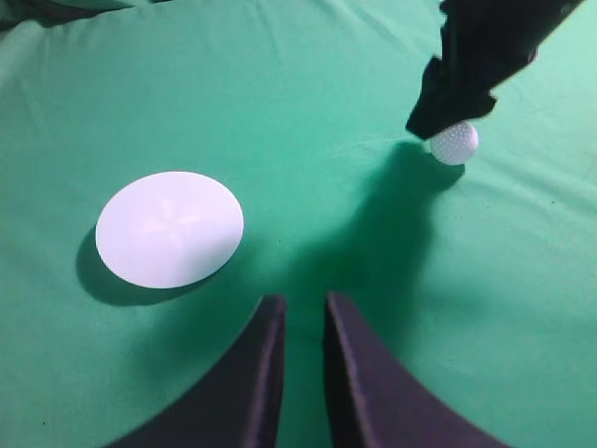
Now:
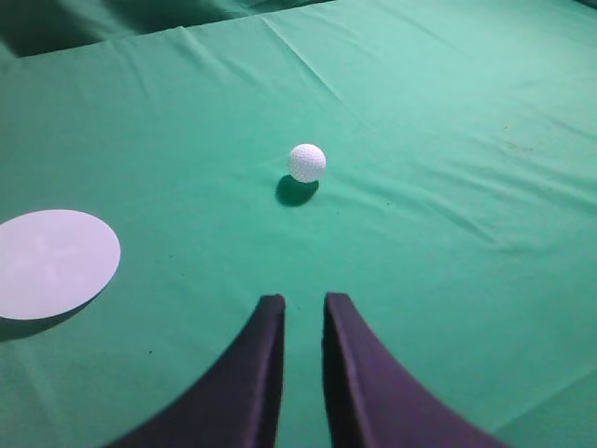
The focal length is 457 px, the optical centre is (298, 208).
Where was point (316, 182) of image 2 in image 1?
[462, 166]
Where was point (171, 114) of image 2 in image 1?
[300, 72]
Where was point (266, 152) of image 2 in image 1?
[403, 124]
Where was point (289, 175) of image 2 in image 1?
[430, 154]
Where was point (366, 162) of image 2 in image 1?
[526, 146]
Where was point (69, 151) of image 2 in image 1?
[196, 108]
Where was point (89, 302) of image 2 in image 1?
[210, 276]
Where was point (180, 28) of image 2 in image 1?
out of view
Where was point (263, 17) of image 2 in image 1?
out of view
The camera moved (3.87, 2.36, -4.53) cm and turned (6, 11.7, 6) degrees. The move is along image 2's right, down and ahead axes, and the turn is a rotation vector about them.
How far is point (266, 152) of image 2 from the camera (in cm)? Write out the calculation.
In image 1: (403, 124)
Lens distortion: small
With the camera's turn undone = (403, 124) rotated by (-6, -11.7, -6) degrees = (301, 169)
Parallax in x = 301 − 266 = 35 px
Pixels from centre = 301 − 298 = 3 px
Depth = (focal length × move right − pixels from centre × move ahead) / parallax = (457 × 3.87 − 3 × (-4.53)) / 35 = (1768.59 − (-13.59)) / 35 = 1782.18 / 35 = 50.9 cm
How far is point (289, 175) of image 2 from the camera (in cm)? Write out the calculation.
In image 1: (430, 154)
Lens distortion: small
With the camera's turn undone = (430, 154) rotated by (-6, -11.7, -6) degrees = (329, 195)
Parallax in x = 329 − 289 = 40 px
Pixels from centre = 329 − 298 = 31 px
Depth = (focal length × move right − pixels from centre × move ahead) / parallax = (457 × 3.87 − 31 × (-4.53)) / 40 = (1768.59 − (-140.43)) / 40 = 1909.02 / 40 = 47.7 cm
